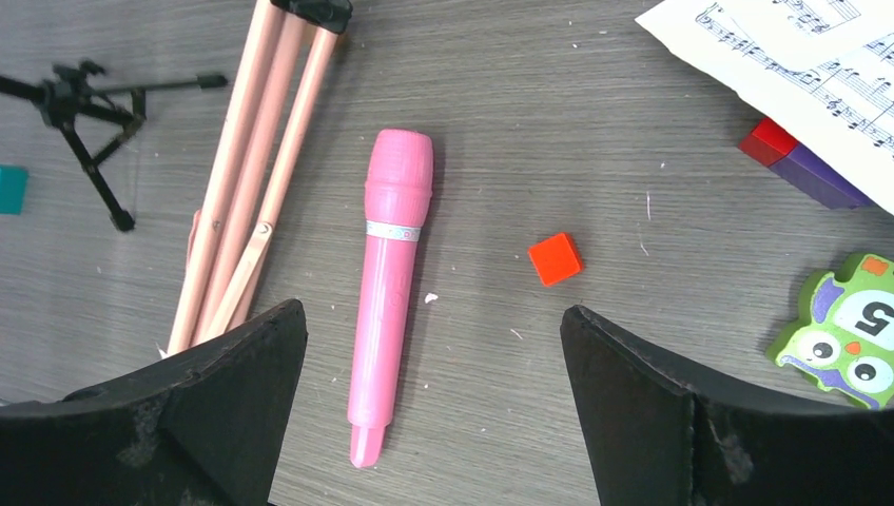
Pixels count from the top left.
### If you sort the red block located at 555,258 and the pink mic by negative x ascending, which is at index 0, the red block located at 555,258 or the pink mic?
the red block

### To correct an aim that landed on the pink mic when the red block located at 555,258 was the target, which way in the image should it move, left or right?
right

